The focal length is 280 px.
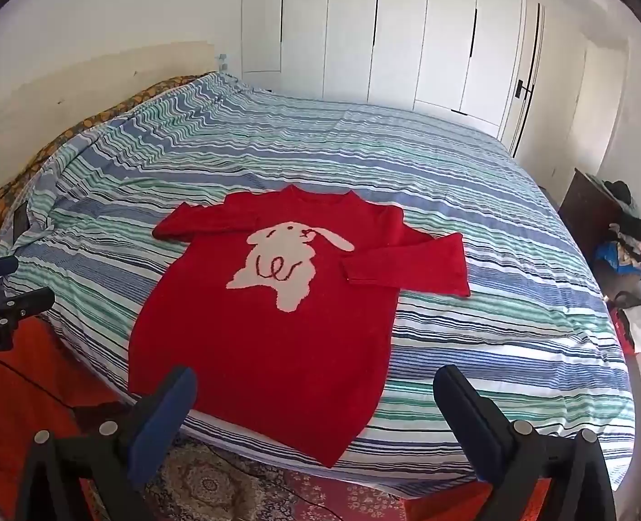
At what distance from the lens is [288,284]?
39.3 cm

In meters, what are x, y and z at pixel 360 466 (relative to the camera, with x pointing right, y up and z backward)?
(0.043, -0.208, -0.226)

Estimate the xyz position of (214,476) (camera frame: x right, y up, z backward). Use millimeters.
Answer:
(-271, -549, -517)

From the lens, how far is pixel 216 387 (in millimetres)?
269

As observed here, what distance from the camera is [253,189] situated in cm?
62.7

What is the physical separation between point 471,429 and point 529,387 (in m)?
0.32

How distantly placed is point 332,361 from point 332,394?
0.04m

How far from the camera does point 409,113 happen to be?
4.421 feet

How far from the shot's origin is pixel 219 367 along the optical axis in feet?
0.93

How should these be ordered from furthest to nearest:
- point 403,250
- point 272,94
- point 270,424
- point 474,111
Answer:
point 474,111
point 272,94
point 403,250
point 270,424

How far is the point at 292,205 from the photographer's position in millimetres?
562

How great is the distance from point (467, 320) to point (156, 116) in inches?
47.62

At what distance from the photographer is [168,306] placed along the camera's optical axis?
13.61 inches

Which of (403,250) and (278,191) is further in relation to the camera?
(278,191)

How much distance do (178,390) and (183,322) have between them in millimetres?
271

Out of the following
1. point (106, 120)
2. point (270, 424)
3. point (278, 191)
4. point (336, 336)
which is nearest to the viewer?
point (270, 424)

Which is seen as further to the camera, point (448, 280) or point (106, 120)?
point (106, 120)

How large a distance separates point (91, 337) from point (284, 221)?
0.40 m

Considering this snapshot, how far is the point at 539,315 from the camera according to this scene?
0.36 m

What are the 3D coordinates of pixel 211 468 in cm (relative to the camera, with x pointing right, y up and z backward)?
(-28.3, -53.4, -53.4)

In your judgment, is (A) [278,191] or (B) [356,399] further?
(A) [278,191]

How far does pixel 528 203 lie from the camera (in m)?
0.69

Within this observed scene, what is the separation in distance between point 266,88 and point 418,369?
2.59m
